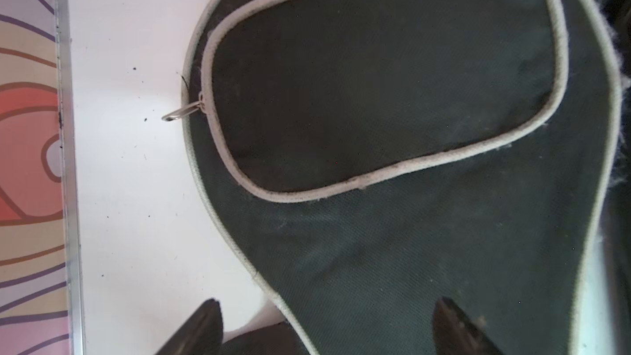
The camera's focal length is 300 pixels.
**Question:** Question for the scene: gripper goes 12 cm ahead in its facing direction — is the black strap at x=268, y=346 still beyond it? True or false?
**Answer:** false

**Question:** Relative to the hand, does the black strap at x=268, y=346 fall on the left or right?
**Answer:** left

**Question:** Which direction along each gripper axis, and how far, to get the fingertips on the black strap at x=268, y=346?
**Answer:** left: 3.5 cm / down: 9.6 cm / forward: 5.0 cm

